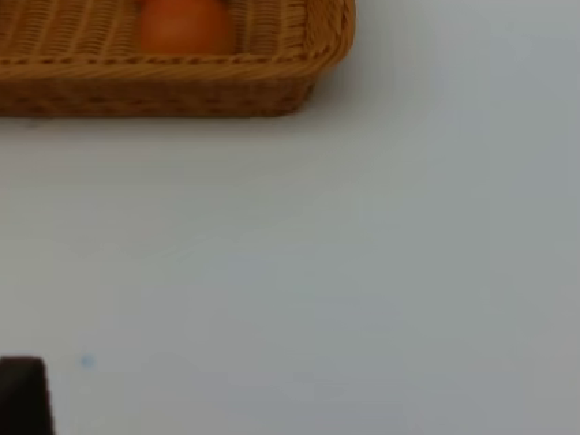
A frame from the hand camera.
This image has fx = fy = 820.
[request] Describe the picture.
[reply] A brown wicker basket holding a round, red-orange item sits on a plain pale surface, with a dark object at the lower left edge.
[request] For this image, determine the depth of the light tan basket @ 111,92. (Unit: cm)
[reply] About 51.7 cm from the camera.
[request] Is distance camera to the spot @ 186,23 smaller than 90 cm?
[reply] yes
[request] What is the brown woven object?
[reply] A wicker basket
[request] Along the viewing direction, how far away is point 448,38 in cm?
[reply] Its depth is about 59.9 cm.
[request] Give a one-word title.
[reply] Basket
